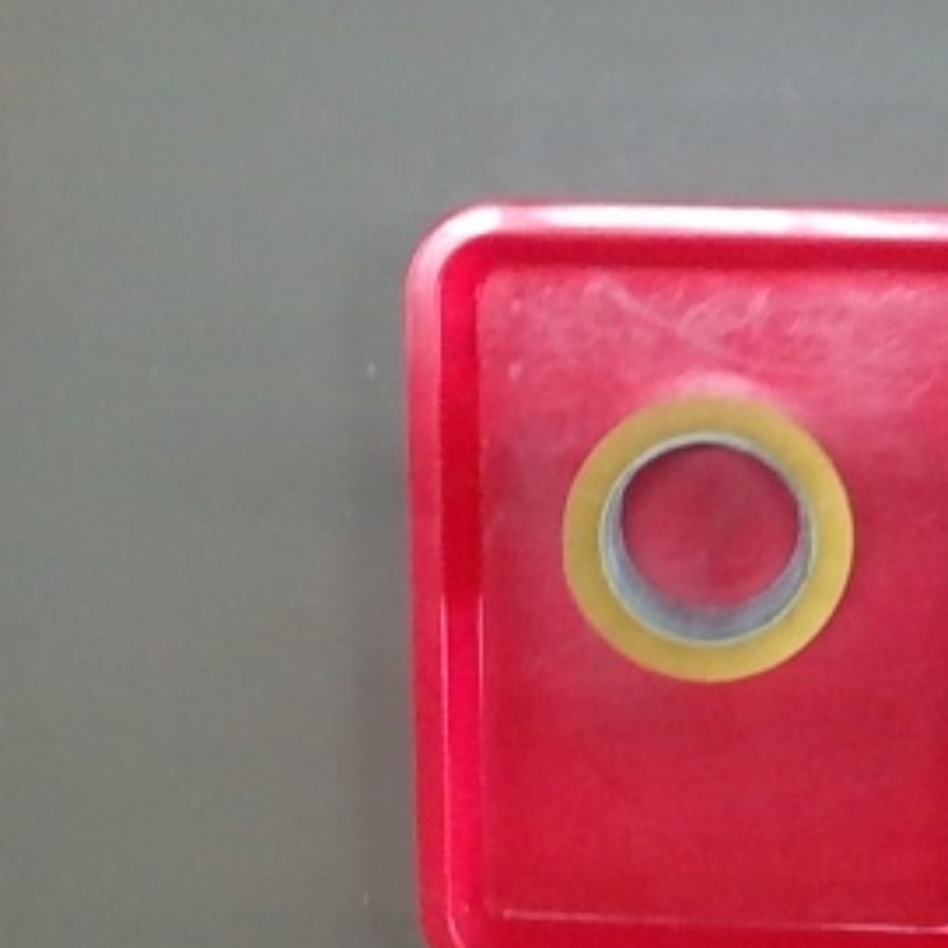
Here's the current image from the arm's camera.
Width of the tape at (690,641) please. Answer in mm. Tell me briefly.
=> About 111 millimetres across.
